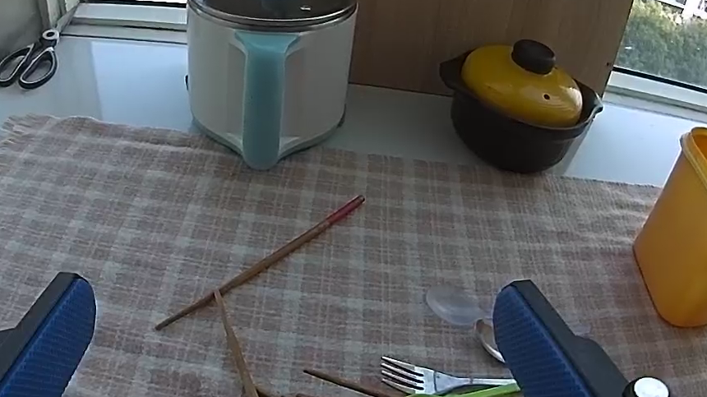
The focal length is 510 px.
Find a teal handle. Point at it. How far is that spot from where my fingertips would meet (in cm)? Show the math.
Where the fingertips would meet: pixel (287, 272), depth ≈ 13.1 cm
Teal handle: pixel (266, 49), depth ≈ 41.0 cm
Forward = object depth - fingertip depth = 41.0 - 13.1 = 27.9 cm
Right of the fingertips ≈ -1.7 cm
Down from the fingertips ≈ -10.9 cm
Distance = √(forward² + right² + down²) = √(27.9² + (-1.7)² + (-10.9)²) = 30.0 cm
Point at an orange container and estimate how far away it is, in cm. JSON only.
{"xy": [700, 257], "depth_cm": 31.7}
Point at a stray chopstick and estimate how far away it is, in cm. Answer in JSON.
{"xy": [234, 346], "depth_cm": 33.6}
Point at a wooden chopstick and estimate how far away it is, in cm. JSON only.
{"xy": [298, 242], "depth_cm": 42.1}
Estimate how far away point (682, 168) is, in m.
0.35
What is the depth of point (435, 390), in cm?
32.0
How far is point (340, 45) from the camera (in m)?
0.47
